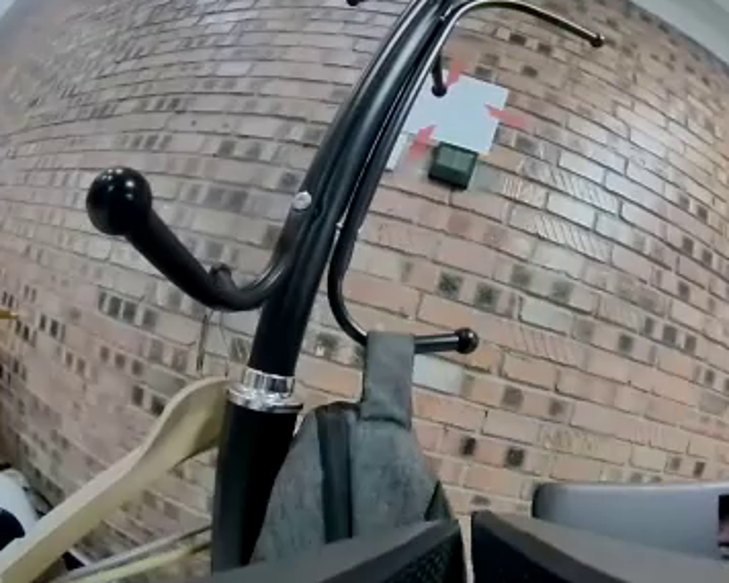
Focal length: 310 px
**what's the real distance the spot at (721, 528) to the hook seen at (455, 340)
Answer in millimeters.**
Approx. 197 millimetres.

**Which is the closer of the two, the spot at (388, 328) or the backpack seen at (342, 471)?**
The backpack seen at (342, 471).

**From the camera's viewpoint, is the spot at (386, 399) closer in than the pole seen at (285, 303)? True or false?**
True.

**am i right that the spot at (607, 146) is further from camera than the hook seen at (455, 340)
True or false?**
True.

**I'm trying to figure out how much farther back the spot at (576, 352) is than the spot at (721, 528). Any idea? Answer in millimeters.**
Approx. 477 millimetres.

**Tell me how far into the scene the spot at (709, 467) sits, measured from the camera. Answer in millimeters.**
Approx. 372 millimetres.

